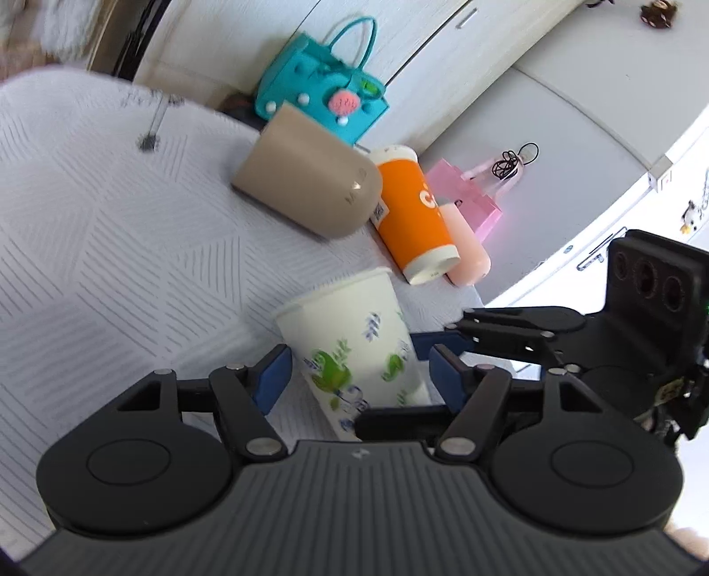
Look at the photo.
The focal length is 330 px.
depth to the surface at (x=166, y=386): 8.1 centimeters
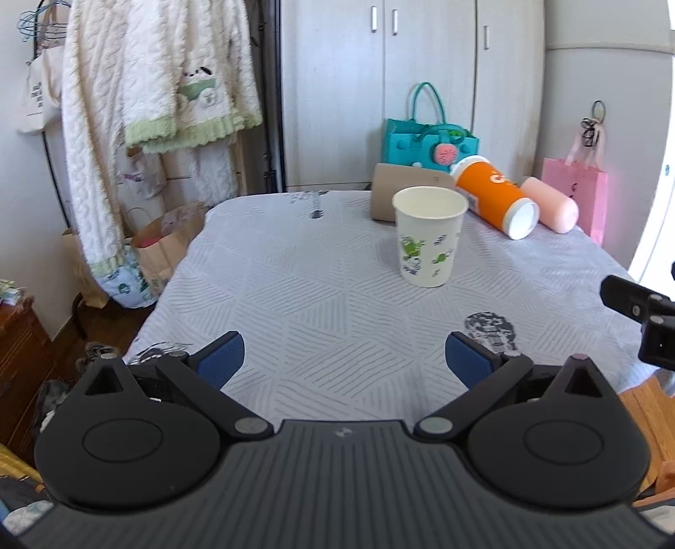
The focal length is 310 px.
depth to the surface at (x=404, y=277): 30.5 centimeters
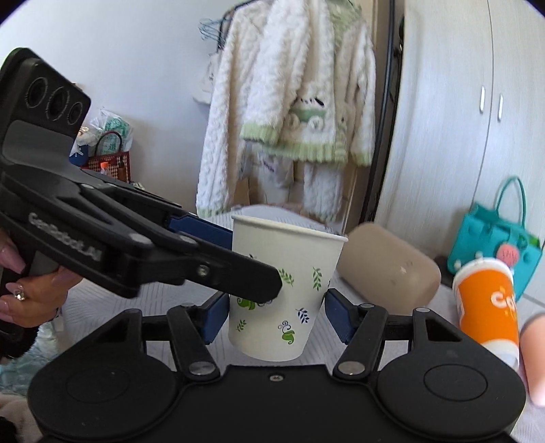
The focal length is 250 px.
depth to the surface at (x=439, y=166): 72.1 centimeters
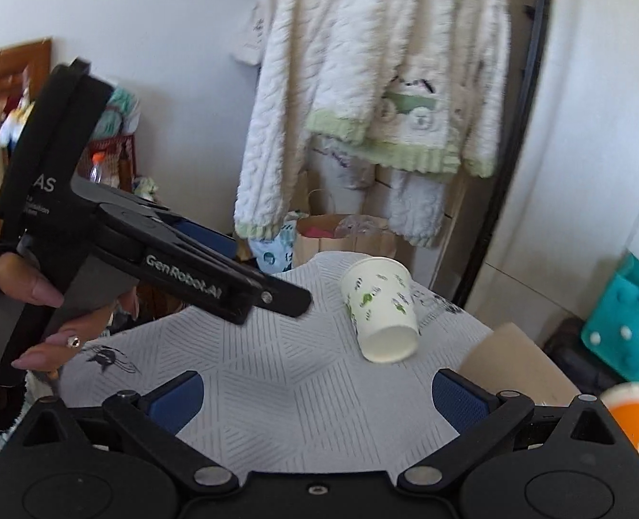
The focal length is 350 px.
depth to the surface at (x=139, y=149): 112.1 centimeters
